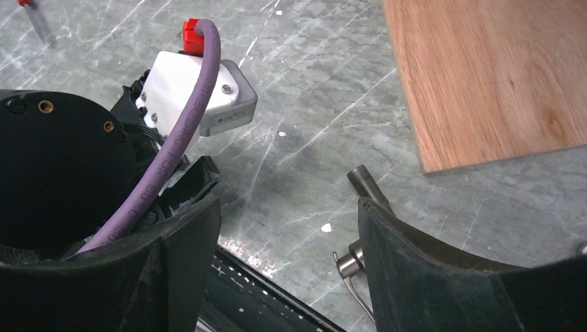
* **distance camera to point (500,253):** 0.261 m
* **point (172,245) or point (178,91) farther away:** point (178,91)
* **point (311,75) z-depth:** 0.321 m
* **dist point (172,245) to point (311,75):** 0.264 m
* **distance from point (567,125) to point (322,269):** 0.250 m
